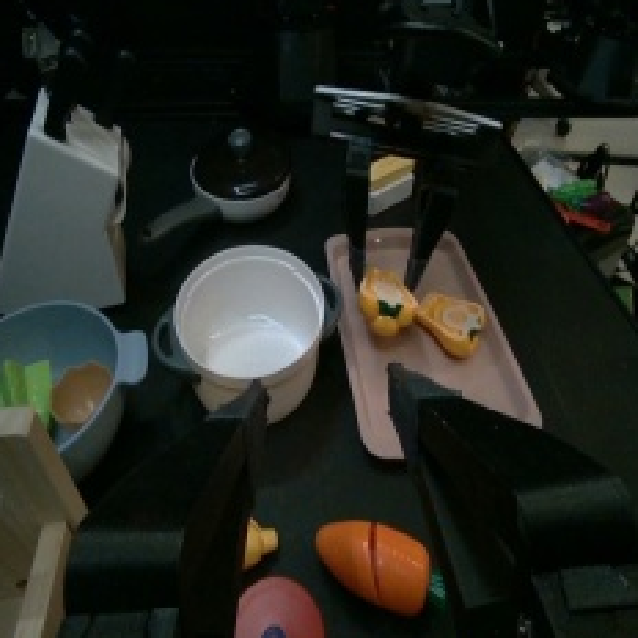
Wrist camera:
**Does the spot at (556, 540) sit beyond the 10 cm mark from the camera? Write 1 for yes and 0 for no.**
0

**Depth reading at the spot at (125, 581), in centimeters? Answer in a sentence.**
From the viewpoint of this photo, the spot at (125, 581) is 6.8 cm away.

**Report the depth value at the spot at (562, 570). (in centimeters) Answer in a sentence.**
From the look of it, the spot at (562, 570) is 7.1 cm from the camera.

